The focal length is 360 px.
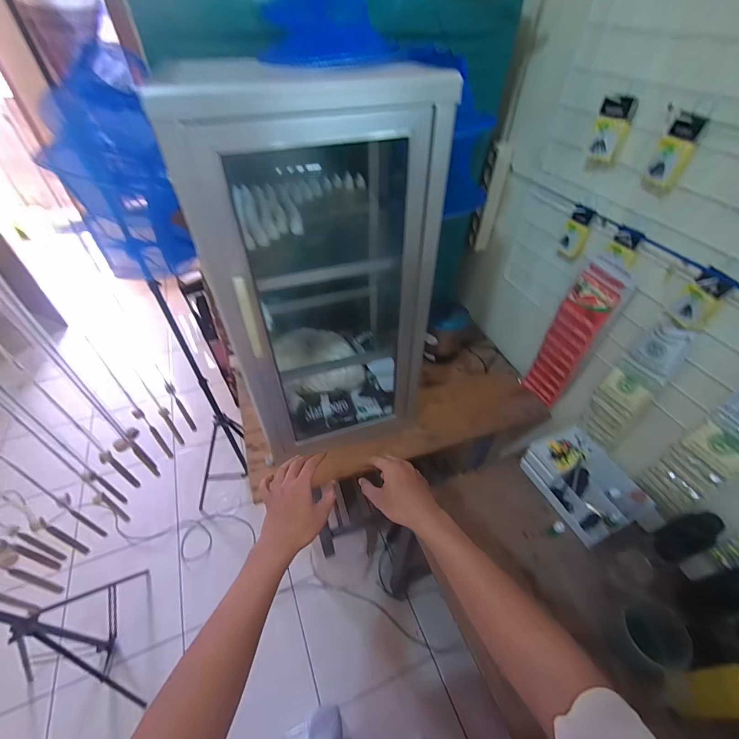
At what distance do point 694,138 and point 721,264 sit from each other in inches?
7.66

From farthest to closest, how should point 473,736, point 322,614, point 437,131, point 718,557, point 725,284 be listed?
point 322,614
point 473,736
point 718,557
point 725,284
point 437,131

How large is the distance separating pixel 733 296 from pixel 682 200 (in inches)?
6.75

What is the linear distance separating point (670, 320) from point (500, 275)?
45.6cm

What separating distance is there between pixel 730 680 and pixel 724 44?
897 millimetres

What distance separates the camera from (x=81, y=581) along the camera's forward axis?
4.316 ft

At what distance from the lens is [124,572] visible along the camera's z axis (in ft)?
4.42

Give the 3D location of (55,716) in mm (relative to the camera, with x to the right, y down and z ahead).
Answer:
(-958, 1057, 1088)

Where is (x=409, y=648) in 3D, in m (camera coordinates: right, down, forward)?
(0.138, 0.967, 1.238)

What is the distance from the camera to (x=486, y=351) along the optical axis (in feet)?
3.48

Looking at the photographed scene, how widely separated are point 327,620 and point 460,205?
4.627 feet

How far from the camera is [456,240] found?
100.7 cm

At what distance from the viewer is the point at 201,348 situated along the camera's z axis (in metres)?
1.20

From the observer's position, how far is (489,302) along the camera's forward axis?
1087mm

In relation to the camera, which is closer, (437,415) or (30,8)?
(437,415)

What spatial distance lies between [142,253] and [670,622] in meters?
1.35

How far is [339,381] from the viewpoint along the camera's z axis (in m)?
0.86

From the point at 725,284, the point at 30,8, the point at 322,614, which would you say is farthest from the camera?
the point at 30,8

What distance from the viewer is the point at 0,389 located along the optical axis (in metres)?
0.73

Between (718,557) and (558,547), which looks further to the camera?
(558,547)

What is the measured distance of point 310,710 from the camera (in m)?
1.11

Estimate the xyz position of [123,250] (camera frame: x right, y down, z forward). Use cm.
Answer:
(-59.5, -28.7, 86.5)

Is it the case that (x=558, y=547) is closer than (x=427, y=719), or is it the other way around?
(x=558, y=547)
